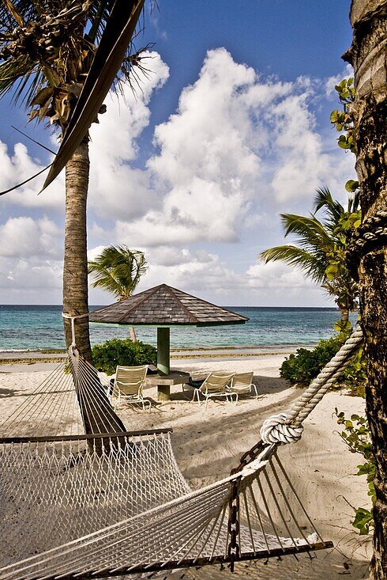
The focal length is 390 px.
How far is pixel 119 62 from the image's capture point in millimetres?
852

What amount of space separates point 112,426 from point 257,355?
16629 millimetres

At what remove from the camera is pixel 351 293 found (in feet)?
4.38

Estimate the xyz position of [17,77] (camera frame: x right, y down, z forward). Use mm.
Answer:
(-2417, -2862, 5660)

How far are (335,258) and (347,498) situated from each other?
2.13 metres

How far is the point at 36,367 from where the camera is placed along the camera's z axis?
13.6m

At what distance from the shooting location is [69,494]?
2.99m

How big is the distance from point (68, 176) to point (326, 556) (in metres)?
4.67

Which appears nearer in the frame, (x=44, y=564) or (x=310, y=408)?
(x=310, y=408)

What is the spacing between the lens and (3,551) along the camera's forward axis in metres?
2.01

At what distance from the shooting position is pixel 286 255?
10.5 m

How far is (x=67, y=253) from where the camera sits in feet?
15.8

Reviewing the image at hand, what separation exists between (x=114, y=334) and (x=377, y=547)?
1408 inches

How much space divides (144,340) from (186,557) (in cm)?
3285

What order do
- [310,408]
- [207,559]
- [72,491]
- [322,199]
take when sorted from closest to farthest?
[310,408] < [207,559] < [72,491] < [322,199]

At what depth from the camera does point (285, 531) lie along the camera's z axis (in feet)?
8.66

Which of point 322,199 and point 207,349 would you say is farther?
point 207,349

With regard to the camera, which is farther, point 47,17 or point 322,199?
point 322,199

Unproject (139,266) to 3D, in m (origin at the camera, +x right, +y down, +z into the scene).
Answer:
(-2.03, -0.79, 14.75)

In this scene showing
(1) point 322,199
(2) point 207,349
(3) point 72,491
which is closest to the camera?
(3) point 72,491

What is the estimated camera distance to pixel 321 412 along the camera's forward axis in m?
5.40

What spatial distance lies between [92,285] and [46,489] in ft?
38.0

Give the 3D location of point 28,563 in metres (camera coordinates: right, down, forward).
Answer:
(-0.81, 1.35, 1.77)
